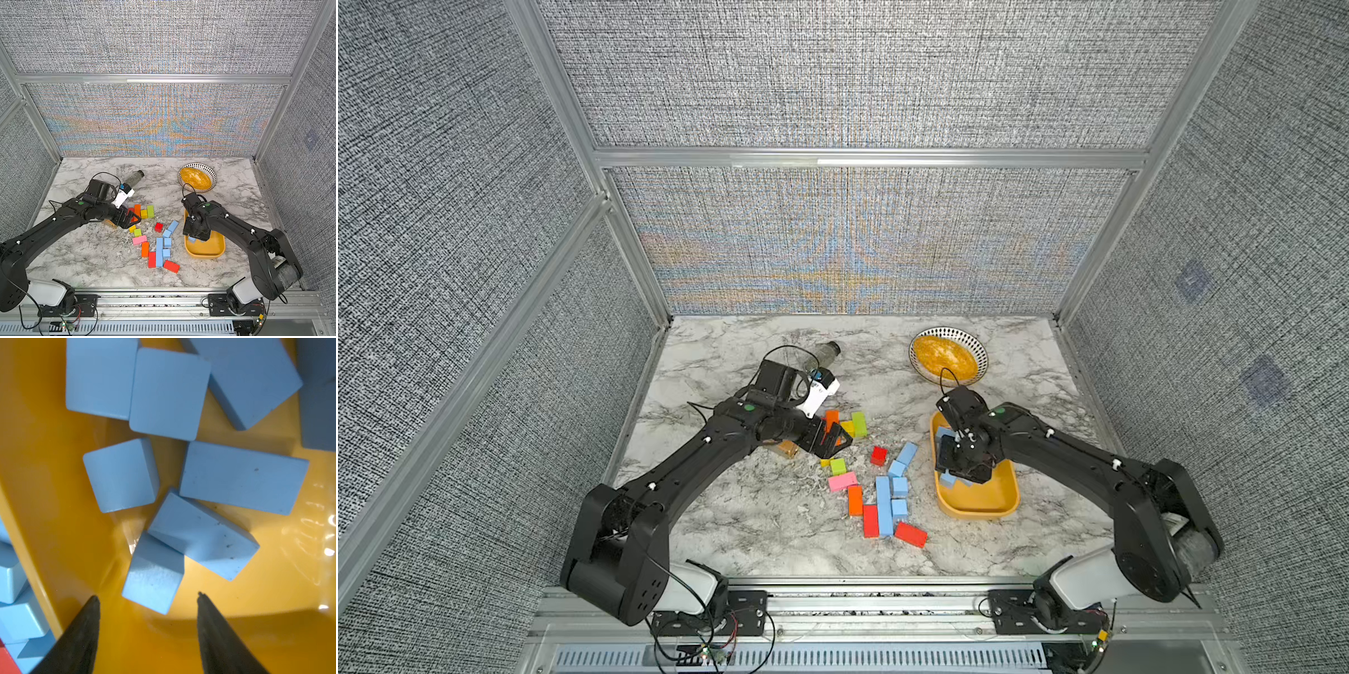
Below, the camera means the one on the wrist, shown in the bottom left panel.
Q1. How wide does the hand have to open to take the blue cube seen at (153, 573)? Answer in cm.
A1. 3.0

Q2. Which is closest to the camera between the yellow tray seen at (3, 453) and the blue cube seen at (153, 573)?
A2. yellow tray

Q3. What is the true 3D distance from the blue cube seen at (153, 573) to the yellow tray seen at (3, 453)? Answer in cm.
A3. 8.5

